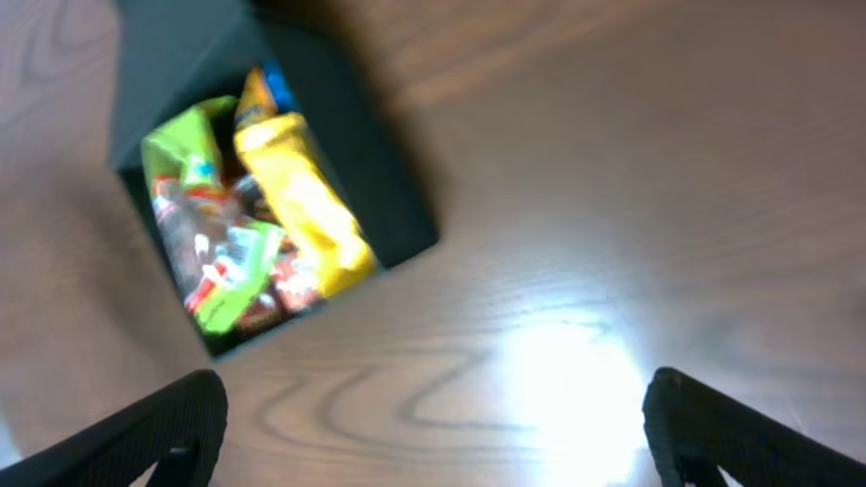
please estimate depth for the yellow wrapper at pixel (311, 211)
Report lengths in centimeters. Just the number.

27.7

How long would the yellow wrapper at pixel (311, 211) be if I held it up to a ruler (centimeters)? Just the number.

12.1

